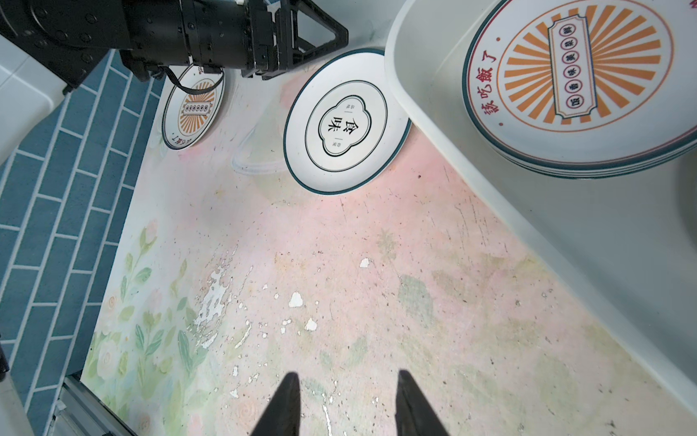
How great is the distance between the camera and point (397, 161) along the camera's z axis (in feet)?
1.062

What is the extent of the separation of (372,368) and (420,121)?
0.736 feet

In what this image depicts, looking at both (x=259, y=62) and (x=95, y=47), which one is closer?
(x=95, y=47)

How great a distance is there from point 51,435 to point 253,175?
638 millimetres

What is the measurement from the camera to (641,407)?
19.9cm

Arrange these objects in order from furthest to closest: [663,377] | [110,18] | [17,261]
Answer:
[17,261]
[110,18]
[663,377]

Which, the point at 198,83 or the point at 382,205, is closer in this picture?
the point at 382,205

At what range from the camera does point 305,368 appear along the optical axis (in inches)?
12.41

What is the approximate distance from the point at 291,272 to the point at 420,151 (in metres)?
0.207

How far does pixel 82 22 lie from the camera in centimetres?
19.0

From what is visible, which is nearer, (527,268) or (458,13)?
(527,268)

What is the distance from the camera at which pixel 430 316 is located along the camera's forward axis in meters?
0.271

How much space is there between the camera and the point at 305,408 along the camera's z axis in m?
0.305

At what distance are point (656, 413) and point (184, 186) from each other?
2.053 ft

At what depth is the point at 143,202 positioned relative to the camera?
558mm

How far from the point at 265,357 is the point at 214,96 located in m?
0.436

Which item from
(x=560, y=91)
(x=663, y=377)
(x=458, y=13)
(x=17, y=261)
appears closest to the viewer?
(x=663, y=377)

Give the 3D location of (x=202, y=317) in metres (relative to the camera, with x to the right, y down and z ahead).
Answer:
(-0.220, 0.140, 0.408)

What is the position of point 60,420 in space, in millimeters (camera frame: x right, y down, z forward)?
(-560, 366, 514)

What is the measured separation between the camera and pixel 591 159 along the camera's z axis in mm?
215

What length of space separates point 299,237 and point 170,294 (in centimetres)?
27.0

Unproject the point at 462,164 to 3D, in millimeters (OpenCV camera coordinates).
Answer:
(78, -34, 194)

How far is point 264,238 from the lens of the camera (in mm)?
388
